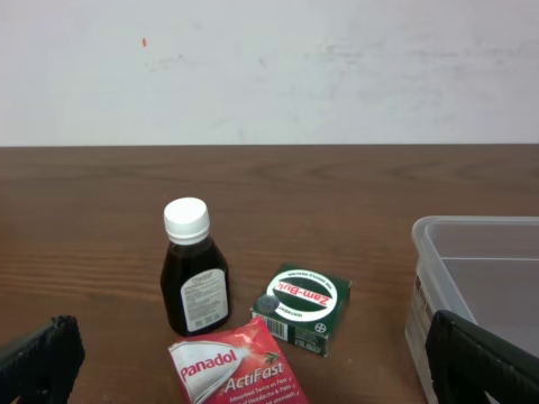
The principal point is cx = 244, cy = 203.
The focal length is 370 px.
Query: Give the packet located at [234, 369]'s location relative to the fingertip point as (x, y, z) in cm; axes follow the camera with x right, y down, z forward.
Result: (-0.7, 7.0, 13.2)
Query: What are the coordinates, in cm, of the bottle in a camera-centered frame with axes x right, y down, z forward?
Result: (-3.7, 5.2, 25.7)
